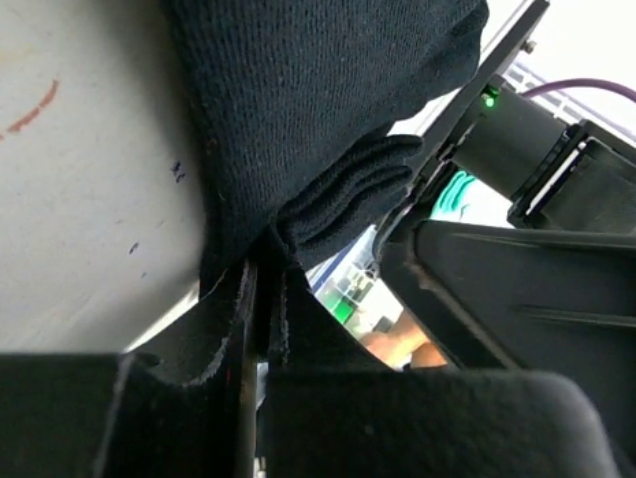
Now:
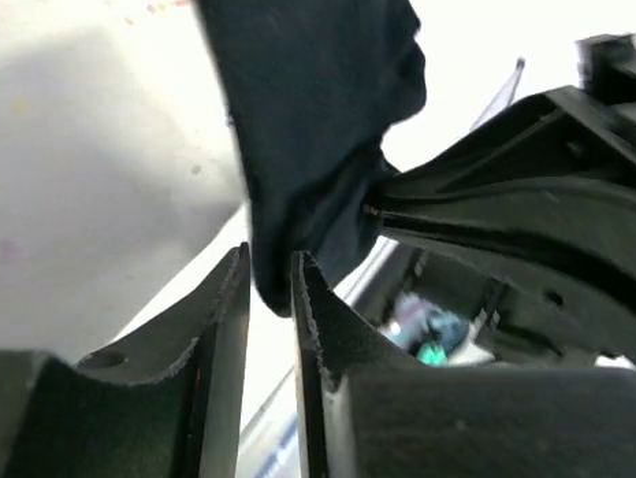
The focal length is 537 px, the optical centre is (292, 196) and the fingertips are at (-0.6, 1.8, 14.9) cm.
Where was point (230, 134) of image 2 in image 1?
[183, 188]
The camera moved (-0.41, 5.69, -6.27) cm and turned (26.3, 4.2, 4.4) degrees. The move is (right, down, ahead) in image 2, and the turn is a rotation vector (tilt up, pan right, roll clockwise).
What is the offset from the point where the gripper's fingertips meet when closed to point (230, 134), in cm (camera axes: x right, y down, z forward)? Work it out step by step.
In image 1: (183, 188)
Lens distortion: small
With the camera's turn undone = (183, 188) rotated by (-26.3, -4.2, -4.4) degrees = (136, 466)
Parallax in y = 466 - 134 = 332 px
Pixels from centre = 466 - 196 = 270 px
Depth = (focal length × move down - pixels from centre × move ahead) / parallax = (537 × 5.69 - 270 × (-6.27)) / 332 = (3055.53 - (-1692.9)) / 332 = 4748.43 / 332 = 14.3 cm
Right of the camera = (x - centre x) × depth / focal length = (230 - 292) × 14.3 / 537 = -1.7 cm
Down from the camera = (y - centre y) × depth / focal length = (134 - 196) × 14.3 / 537 = -1.7 cm
Offset = (right, down, depth) - fingertips = (-1.7, -1.7, 14.3) - (-0.6, 1.8, 14.9) = (-1.1, -3.5, -0.6) cm
If I closed now, would that point be between the fingertips? no
